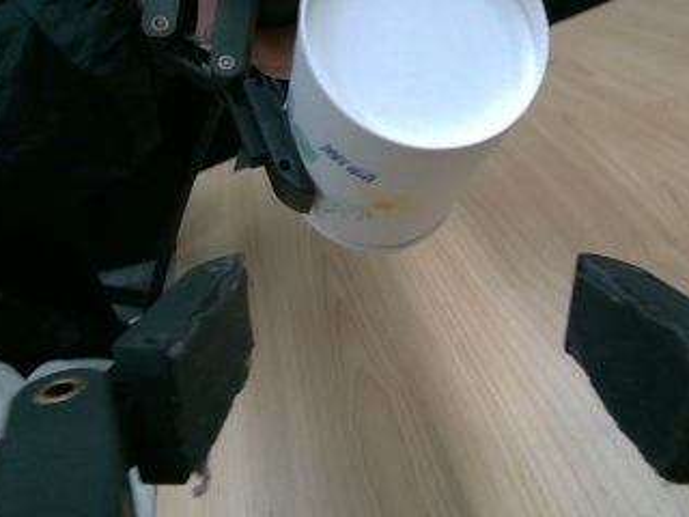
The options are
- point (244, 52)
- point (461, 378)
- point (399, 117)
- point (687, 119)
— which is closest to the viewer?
point (399, 117)

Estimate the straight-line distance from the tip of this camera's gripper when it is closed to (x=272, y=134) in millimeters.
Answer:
62

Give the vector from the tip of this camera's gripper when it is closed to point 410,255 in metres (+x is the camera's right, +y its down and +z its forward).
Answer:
(0.031, -0.009, 0.212)

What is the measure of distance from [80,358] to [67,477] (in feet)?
1.229

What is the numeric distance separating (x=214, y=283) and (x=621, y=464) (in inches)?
7.75

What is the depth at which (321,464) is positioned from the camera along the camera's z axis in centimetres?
24.0

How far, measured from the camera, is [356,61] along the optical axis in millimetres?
100

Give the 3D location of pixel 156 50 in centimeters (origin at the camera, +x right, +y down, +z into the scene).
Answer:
(-5.8, -6.5, 14.8)

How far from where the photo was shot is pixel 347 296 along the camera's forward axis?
31.6 centimetres

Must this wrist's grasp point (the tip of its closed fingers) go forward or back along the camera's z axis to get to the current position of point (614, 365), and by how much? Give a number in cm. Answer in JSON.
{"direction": "back", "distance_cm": 3.3}

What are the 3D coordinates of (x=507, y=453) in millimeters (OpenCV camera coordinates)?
(75, 90, 212)

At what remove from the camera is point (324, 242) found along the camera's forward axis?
0.365 metres

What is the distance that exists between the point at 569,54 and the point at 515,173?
0.618ft

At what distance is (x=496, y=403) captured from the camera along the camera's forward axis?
230 mm

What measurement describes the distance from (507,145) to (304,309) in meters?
0.210

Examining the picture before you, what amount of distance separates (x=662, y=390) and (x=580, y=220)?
25.3 cm

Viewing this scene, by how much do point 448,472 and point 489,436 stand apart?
26 mm

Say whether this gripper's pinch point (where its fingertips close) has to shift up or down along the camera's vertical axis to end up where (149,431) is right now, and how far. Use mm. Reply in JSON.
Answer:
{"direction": "down", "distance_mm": 18}

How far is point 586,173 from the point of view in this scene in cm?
32.1

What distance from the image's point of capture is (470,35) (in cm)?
10.1

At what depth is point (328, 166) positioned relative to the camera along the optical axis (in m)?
0.121

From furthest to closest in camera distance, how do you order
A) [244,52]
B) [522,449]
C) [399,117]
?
[522,449], [244,52], [399,117]

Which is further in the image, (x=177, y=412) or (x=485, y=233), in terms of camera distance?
(x=485, y=233)

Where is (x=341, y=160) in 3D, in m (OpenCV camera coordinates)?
(-0.001, -0.024, 0.113)

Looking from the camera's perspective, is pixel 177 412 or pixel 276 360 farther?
pixel 276 360

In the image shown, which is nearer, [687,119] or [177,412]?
[177,412]

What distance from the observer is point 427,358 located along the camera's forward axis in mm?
261
